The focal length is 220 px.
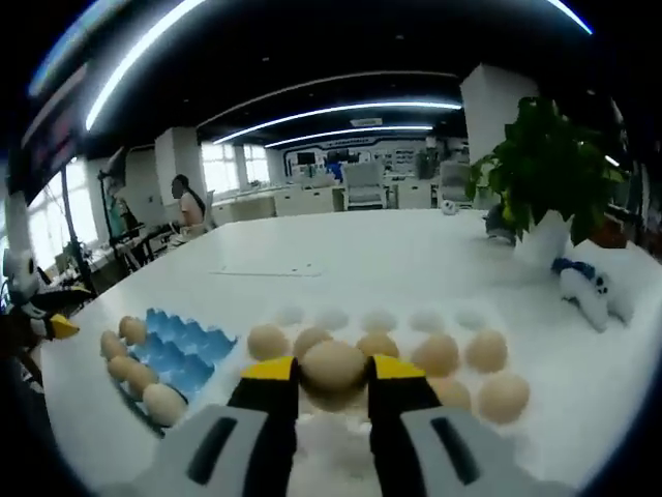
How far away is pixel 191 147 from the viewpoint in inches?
130.67

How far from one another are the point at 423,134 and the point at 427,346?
6.76m

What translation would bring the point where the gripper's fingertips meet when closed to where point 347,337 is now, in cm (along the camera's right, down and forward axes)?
(0.2, 2.4, 7.6)

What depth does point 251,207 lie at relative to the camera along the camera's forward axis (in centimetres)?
319.6

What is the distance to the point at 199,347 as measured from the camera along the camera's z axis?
0.20 meters

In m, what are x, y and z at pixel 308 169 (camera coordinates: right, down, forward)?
(-0.669, -2.303, 5.429)

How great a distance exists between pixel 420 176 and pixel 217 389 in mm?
3270

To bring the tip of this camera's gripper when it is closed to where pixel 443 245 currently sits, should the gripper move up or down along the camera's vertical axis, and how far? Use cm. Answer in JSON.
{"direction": "up", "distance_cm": 7.9}

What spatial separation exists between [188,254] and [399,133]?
6.38 meters

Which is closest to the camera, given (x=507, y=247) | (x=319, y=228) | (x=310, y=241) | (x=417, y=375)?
(x=417, y=375)

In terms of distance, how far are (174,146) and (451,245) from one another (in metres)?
4.52

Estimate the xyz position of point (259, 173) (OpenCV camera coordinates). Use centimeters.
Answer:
(-226.3, -249.6, 596.6)

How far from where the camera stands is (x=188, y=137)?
3158 mm

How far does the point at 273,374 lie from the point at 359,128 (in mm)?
6490

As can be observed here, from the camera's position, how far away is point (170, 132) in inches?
106.67

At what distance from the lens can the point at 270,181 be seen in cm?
604.4

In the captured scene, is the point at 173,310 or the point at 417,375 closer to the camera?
the point at 417,375

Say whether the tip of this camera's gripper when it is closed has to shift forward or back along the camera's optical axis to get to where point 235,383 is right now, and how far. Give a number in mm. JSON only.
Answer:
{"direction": "forward", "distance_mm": 25}

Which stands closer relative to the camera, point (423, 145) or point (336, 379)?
point (336, 379)

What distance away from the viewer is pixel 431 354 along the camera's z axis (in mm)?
149

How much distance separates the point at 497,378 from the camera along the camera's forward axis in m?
0.11

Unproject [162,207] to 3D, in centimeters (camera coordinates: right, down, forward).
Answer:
(-360.2, -102.0, 345.0)

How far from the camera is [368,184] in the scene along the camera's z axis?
2.33m

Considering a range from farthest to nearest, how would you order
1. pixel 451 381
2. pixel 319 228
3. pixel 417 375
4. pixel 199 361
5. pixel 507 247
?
pixel 319 228 → pixel 507 247 → pixel 199 361 → pixel 451 381 → pixel 417 375

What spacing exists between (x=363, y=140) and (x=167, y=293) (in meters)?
6.44

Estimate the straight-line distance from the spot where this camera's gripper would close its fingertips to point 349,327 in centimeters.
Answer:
9.3
